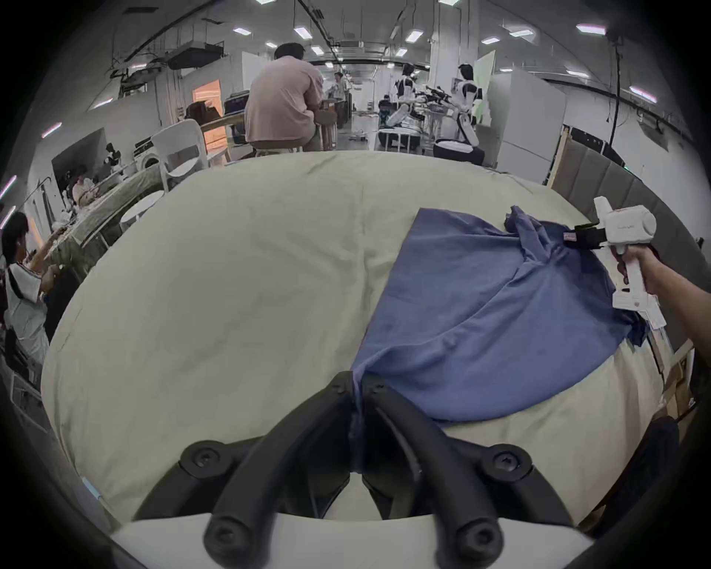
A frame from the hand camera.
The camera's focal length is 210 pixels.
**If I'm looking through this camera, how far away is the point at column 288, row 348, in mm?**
194 mm.

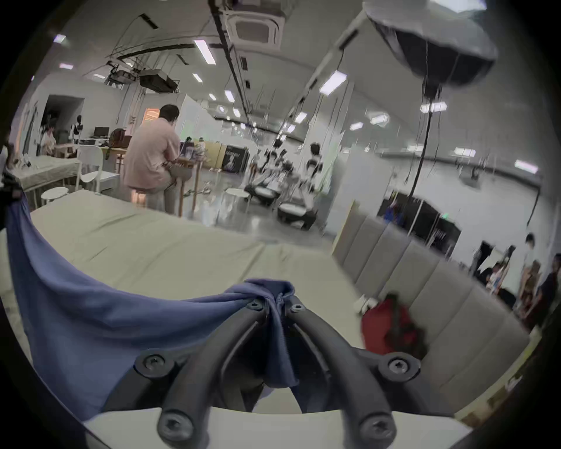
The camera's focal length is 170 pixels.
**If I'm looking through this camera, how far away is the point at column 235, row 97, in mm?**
5738 mm.

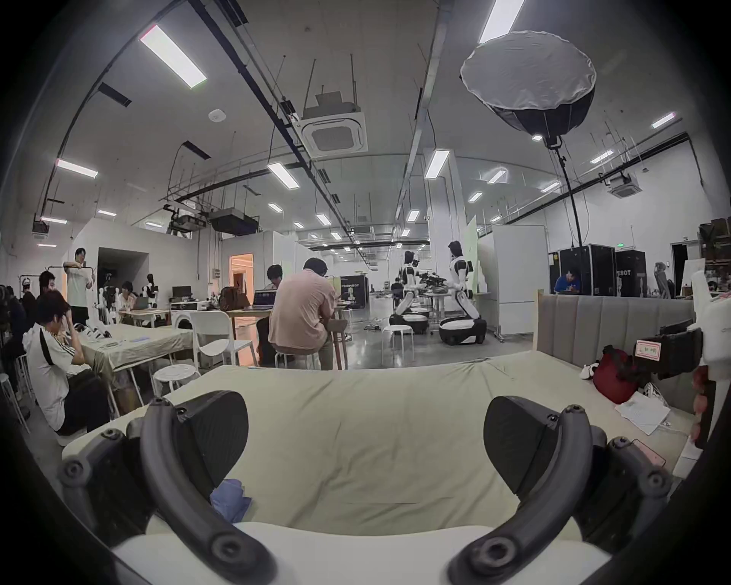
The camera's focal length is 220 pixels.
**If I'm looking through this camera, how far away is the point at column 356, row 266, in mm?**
8248 mm.

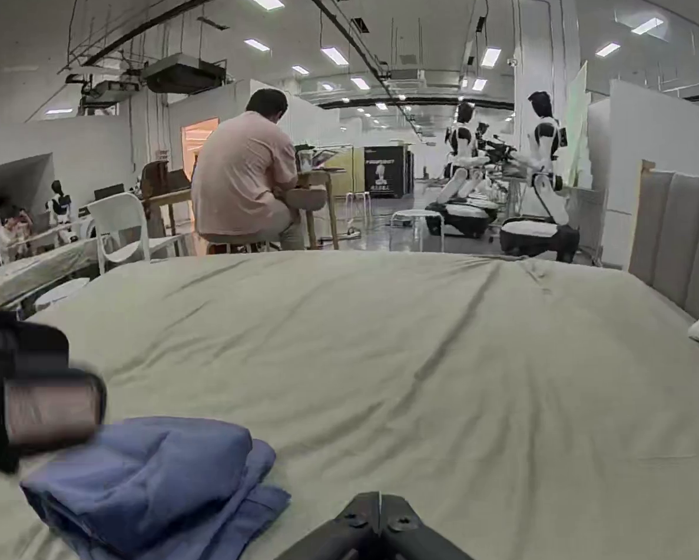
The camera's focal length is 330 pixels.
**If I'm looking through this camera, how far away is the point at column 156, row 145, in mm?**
6602 mm.

